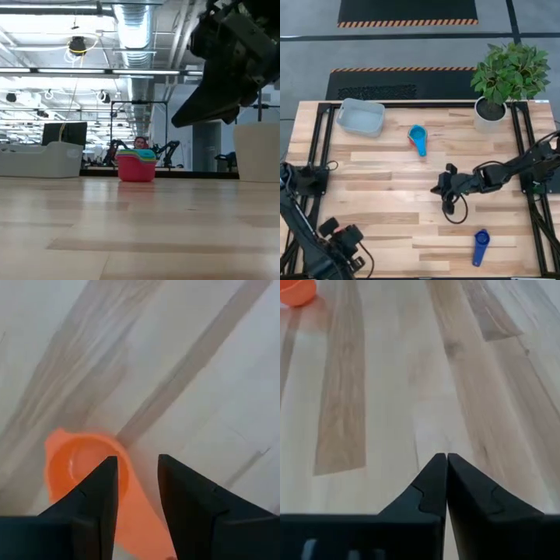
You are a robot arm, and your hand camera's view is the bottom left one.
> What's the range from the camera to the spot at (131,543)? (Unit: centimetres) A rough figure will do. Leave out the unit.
21
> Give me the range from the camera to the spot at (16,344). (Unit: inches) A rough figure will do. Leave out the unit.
9
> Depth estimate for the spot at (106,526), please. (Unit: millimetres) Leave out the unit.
69
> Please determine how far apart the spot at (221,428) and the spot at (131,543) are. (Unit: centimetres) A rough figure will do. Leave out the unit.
12
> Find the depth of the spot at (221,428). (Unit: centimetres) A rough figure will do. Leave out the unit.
21
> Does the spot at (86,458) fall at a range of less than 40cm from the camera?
yep
